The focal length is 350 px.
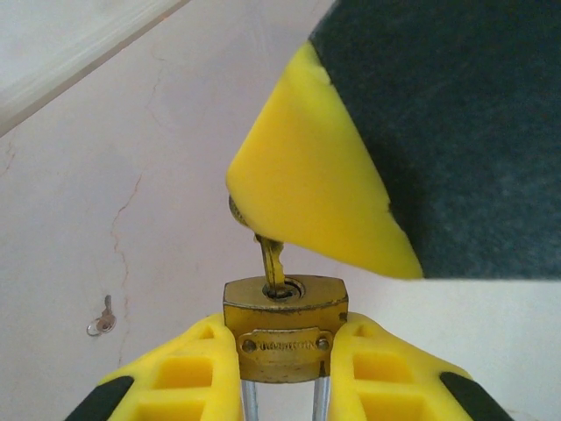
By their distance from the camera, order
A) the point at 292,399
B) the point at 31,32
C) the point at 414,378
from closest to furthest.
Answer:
the point at 414,378, the point at 292,399, the point at 31,32

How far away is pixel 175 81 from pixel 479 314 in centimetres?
41.4

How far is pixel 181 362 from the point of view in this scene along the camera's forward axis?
7.0cm

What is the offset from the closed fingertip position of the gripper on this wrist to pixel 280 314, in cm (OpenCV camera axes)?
(-0.2, -1.0, -1.3)

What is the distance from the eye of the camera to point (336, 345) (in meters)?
0.075

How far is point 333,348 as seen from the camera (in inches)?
2.91

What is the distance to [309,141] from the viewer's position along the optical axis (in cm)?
4.7

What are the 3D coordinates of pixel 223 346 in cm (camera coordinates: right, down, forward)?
(-1.3, 3.0, 7.6)

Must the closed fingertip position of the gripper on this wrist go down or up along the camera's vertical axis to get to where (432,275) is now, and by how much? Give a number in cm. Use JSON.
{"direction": "up", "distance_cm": 2.6}

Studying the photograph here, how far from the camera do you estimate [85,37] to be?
47.8 centimetres

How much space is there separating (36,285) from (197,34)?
394mm

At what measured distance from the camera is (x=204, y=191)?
327 millimetres

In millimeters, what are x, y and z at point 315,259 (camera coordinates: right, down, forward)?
(27, 39, 273)

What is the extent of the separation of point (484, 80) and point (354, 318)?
0.065 m

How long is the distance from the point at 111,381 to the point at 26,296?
29.1 cm

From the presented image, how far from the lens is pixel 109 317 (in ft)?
0.870

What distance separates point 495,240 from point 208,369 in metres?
0.059

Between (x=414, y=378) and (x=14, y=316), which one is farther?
(x=14, y=316)

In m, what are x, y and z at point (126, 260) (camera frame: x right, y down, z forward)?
(-0.132, 0.043, 0.294)

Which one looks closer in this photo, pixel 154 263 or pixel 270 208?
pixel 270 208

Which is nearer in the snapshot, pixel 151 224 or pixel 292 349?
pixel 292 349

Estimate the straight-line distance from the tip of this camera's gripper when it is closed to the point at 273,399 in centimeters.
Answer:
15.2

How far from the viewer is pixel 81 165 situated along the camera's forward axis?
0.371m

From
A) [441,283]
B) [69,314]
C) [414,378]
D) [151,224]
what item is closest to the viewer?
[414,378]

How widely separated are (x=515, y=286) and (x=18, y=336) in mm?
373

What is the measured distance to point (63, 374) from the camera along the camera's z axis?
0.245 m

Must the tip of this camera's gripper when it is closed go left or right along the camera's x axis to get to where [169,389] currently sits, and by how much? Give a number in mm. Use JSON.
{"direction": "left", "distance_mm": 21}
